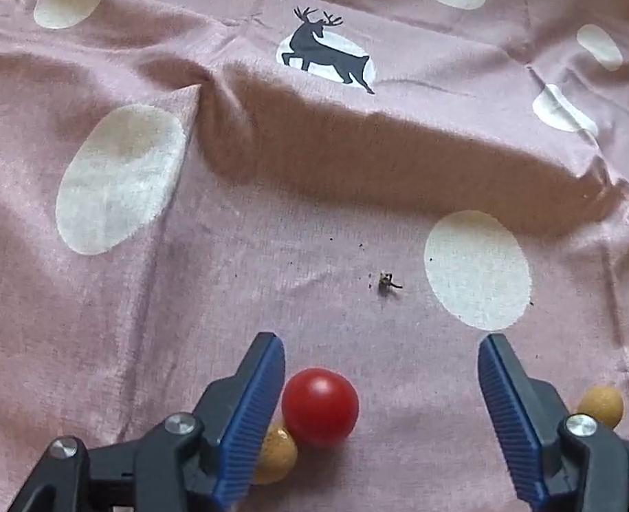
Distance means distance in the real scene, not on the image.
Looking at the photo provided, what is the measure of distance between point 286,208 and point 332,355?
7.2cm

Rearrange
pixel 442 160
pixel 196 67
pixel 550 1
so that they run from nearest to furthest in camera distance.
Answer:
pixel 196 67 → pixel 442 160 → pixel 550 1

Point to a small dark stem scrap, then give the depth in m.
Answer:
(387, 283), 0.192 m

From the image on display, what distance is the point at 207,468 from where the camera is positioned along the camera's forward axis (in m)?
0.075

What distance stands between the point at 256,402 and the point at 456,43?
329 millimetres

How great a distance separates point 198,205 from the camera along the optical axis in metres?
0.181

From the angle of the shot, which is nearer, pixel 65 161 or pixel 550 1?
pixel 65 161

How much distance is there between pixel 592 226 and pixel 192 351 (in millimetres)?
243

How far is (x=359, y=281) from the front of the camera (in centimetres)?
19.3

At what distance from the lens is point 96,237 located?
151mm

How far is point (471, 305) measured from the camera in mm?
201

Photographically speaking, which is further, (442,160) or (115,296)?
(442,160)

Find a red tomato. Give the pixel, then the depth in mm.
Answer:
(320, 407), 140 mm

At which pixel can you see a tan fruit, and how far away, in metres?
(276,453), 0.130 metres

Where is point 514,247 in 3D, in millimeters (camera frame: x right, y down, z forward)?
(116, -4, 225)

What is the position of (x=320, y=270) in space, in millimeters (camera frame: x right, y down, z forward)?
(3, 6, 191)

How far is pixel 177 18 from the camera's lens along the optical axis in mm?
222

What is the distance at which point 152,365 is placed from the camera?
14.0 centimetres

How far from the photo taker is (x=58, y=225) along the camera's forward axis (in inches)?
6.22

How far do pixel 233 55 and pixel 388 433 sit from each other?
0.191 meters
